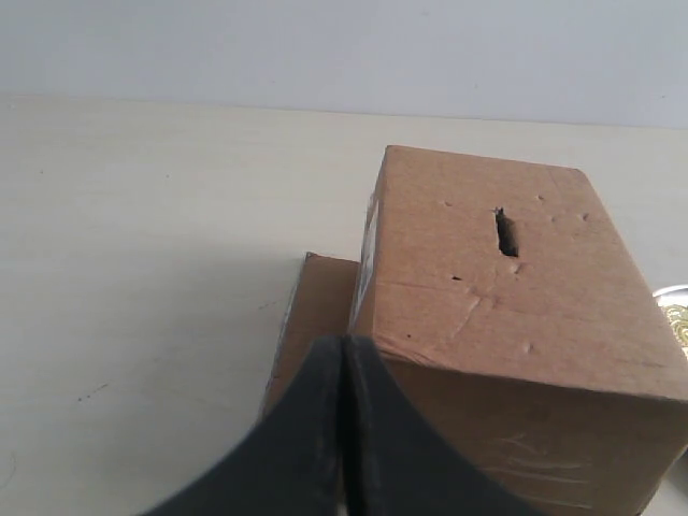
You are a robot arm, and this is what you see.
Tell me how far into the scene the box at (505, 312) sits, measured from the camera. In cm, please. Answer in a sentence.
Relative to the camera, the box at (505, 312) sits at a depth of 23.5 centimetres.
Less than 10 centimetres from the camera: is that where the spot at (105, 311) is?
No
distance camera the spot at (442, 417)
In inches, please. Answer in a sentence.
From where the picture was taken, the spot at (442, 417) is about 8.7 inches away.
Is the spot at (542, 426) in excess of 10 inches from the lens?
No
